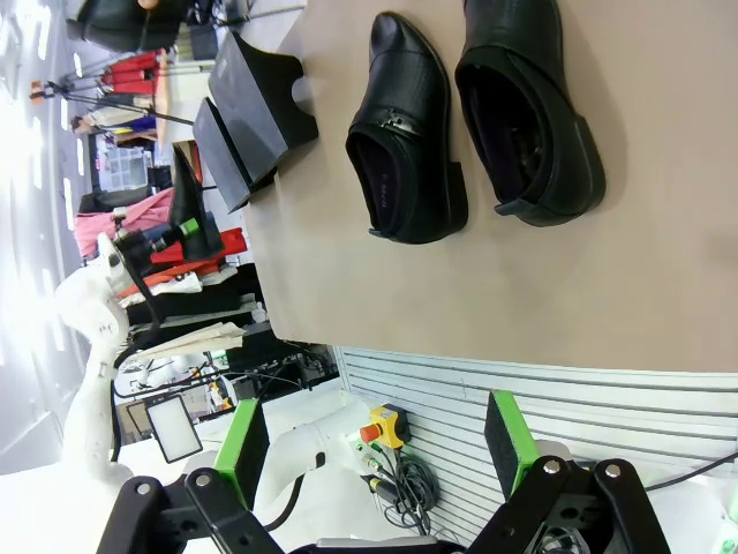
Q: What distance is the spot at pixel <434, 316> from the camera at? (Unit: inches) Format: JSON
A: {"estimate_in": 20.6}
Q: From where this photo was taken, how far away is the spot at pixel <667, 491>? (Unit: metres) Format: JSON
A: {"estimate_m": 0.364}
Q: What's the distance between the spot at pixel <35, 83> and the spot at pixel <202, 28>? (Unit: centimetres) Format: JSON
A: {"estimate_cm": 295.7}
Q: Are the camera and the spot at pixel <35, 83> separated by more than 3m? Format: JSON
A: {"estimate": true}
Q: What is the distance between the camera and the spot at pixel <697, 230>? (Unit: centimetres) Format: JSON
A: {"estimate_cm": 23.1}
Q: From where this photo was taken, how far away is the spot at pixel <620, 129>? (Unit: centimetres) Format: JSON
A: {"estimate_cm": 26.4}
